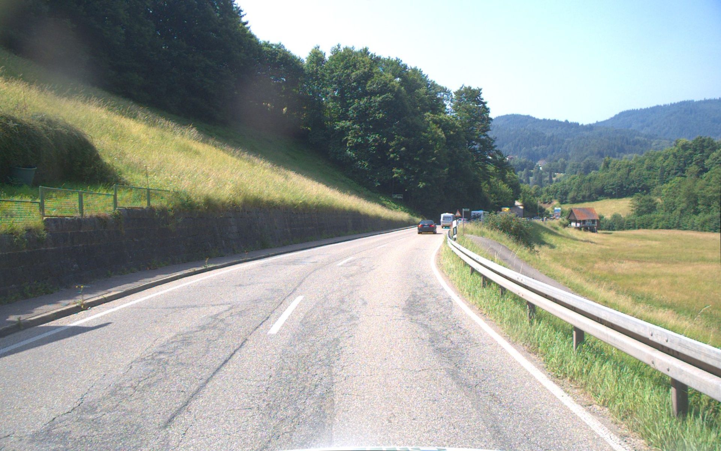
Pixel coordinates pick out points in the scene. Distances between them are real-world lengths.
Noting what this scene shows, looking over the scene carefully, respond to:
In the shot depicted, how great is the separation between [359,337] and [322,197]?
37.0 meters

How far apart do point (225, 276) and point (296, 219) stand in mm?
20045

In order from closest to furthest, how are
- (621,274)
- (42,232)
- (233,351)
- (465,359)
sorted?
(465,359), (233,351), (42,232), (621,274)

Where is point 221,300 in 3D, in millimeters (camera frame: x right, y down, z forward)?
(-2823, 1448, 11794)

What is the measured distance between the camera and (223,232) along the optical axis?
81.7 ft

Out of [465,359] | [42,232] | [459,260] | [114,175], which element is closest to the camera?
[465,359]

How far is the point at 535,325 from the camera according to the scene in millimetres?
7907

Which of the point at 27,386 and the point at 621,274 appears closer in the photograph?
the point at 27,386

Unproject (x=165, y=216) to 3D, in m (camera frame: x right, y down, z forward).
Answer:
(-6.56, -0.17, 19.80)

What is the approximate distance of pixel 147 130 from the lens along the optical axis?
36.2 meters

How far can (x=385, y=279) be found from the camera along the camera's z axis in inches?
602

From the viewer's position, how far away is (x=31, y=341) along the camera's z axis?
7.88 m

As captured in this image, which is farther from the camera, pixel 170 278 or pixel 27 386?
pixel 170 278

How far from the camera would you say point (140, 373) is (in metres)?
6.12

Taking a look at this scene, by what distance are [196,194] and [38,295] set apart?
11494mm

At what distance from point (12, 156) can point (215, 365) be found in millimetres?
14171

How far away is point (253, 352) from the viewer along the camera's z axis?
7.12 m

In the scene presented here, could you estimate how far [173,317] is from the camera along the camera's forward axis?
976cm

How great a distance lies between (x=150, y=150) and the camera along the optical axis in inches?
1173

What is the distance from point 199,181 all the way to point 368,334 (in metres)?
19.9

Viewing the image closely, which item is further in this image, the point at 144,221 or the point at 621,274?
the point at 621,274

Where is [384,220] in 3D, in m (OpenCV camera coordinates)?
(2.37, -0.11, 77.86)

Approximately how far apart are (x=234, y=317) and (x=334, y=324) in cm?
173
